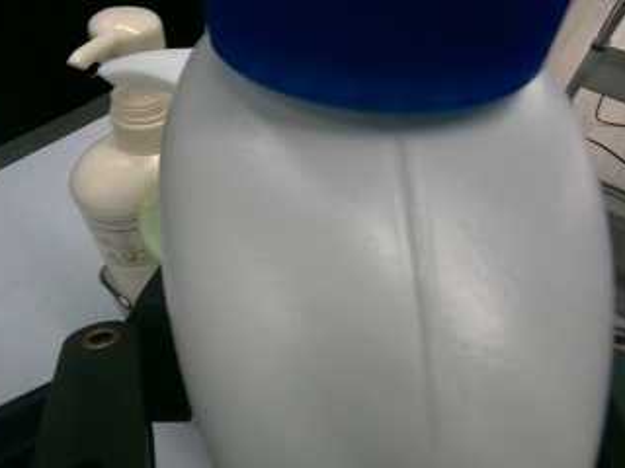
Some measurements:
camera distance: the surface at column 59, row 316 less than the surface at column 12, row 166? yes
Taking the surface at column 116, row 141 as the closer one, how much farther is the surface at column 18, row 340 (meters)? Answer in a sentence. Seen from the camera, the surface at column 18, row 340 lies further off than the surface at column 116, row 141 by about 0.118 meters.
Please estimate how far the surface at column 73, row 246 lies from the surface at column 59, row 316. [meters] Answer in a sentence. The actual distance between the surface at column 73, row 246 and the surface at column 59, row 316 is close to 0.077 meters.
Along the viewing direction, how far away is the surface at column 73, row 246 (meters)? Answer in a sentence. Seen from the camera, the surface at column 73, row 246 lies at a depth of 0.401 meters.
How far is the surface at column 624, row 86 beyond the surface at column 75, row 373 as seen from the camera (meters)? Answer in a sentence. From the camera, the surface at column 624, row 86 is more distant than the surface at column 75, row 373 by 1.319 meters.
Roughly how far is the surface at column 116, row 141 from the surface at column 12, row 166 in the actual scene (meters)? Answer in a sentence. The distance of the surface at column 116, row 141 from the surface at column 12, row 166 is about 0.338 meters.
